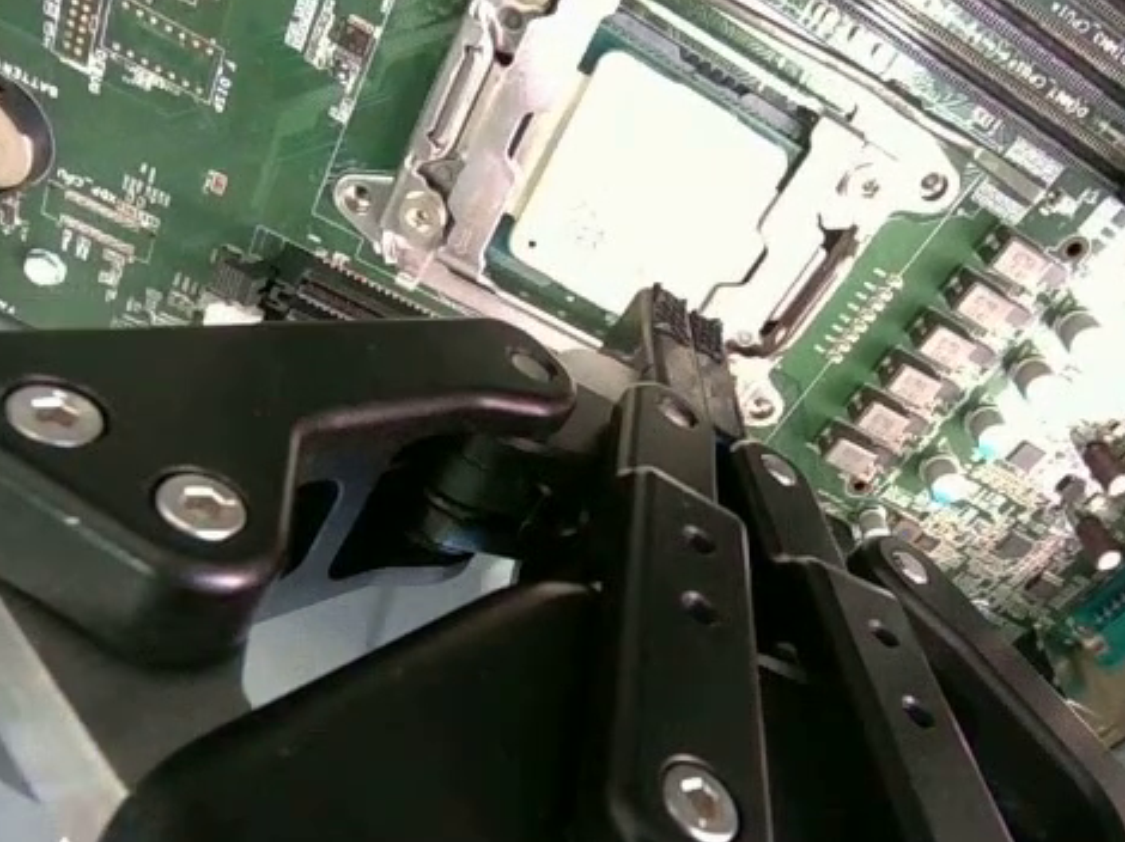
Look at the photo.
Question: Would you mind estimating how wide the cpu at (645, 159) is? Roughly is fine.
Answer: 44 mm

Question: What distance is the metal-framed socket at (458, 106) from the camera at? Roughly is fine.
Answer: 168 mm

